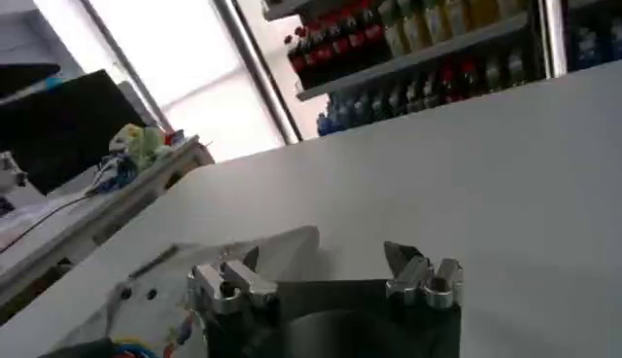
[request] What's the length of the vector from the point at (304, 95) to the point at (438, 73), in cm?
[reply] 57.0 centimeters.
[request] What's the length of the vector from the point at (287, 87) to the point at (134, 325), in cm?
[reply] 203.5 centimeters.
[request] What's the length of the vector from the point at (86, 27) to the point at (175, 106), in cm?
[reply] 94.0 centimeters.
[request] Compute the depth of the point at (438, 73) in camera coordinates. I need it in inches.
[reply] 49.7 inches.
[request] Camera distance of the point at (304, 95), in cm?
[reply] 145.8 centimeters.
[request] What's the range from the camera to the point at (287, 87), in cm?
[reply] 221.0 centimeters.
